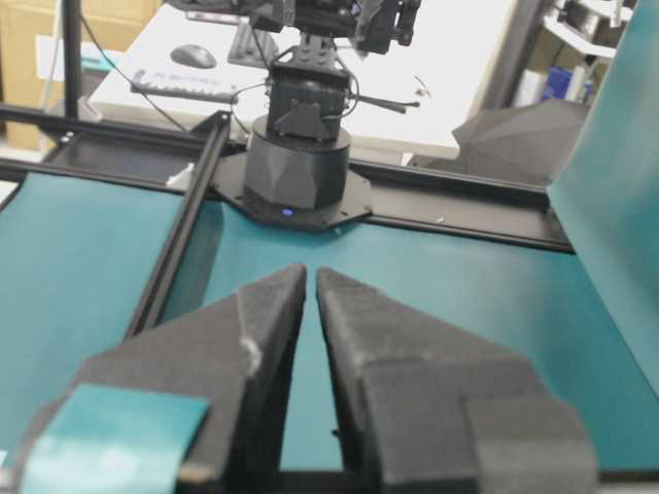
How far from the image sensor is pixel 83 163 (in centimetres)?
86.2

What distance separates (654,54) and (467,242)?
0.986ft

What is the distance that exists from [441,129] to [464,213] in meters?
0.58

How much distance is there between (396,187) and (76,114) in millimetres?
500

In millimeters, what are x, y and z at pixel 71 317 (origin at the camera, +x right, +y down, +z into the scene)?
(-223, 54, 588)

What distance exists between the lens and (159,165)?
2.929 ft

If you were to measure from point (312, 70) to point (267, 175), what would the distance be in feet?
0.45

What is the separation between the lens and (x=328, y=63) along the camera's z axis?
2.528 feet

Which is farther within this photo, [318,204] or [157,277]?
[318,204]

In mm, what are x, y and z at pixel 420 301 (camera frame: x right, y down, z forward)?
(101, 48, 713)

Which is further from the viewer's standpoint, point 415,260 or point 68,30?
point 68,30

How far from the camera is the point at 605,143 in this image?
2.814 feet

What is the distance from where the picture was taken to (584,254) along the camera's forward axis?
2.858ft

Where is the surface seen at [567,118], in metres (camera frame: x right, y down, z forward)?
(0.959, -0.544, 2.646)

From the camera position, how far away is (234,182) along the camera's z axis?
853mm

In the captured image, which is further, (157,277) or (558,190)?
(558,190)

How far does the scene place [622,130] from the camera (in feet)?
2.67

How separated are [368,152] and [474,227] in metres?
0.53

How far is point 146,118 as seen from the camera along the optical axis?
1193 millimetres

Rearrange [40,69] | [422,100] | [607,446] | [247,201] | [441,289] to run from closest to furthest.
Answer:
1. [607,446]
2. [441,289]
3. [247,201]
4. [422,100]
5. [40,69]

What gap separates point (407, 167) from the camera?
3.291ft

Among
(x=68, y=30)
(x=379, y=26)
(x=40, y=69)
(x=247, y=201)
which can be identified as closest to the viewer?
(x=379, y=26)

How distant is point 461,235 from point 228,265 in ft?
1.05
